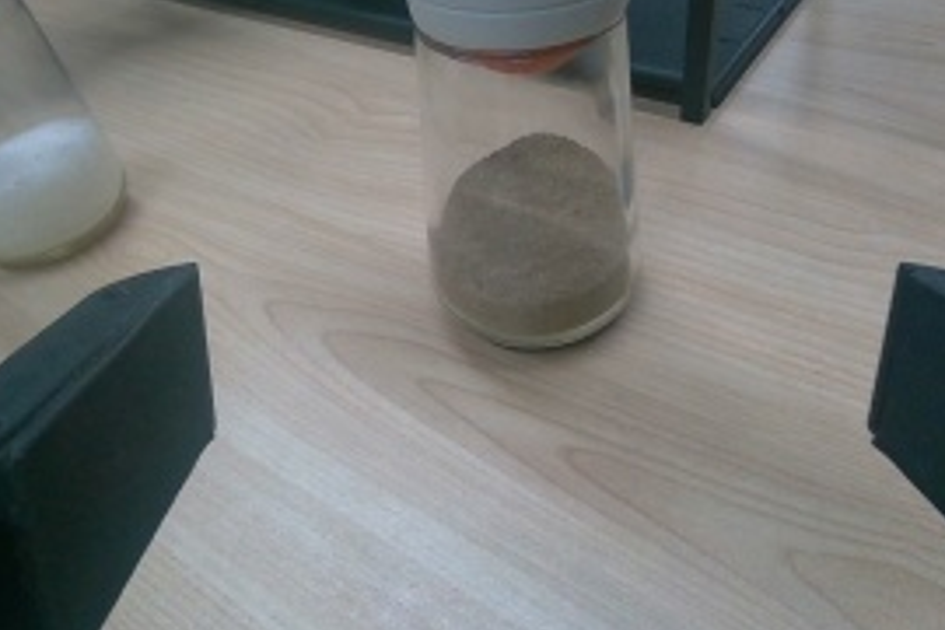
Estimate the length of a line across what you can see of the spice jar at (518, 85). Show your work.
Real size ≈ 5.3 cm
Opposite edges: (421, 85), (628, 85)
Apparent size = 628 - 421 = 207 px
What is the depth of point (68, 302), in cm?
28.1
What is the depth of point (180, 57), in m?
0.44
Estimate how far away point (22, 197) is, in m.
0.28
